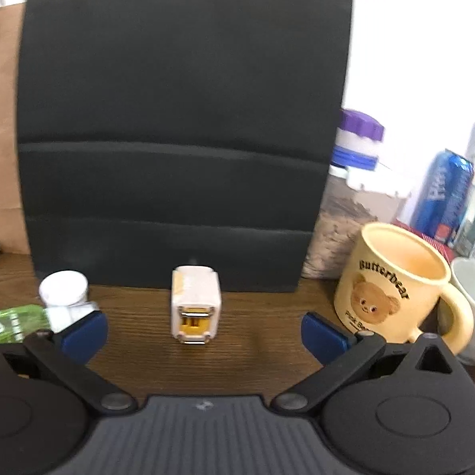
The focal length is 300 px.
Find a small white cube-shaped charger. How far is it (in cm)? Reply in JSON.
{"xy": [196, 306], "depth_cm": 20.5}
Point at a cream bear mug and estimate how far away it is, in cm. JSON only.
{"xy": [401, 283], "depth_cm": 19.6}
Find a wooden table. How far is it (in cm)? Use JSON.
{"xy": [245, 355], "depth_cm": 21.6}
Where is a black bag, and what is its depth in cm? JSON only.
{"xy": [185, 127], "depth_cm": 20.8}
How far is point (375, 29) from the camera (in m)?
0.25
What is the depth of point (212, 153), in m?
0.22
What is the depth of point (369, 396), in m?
0.05
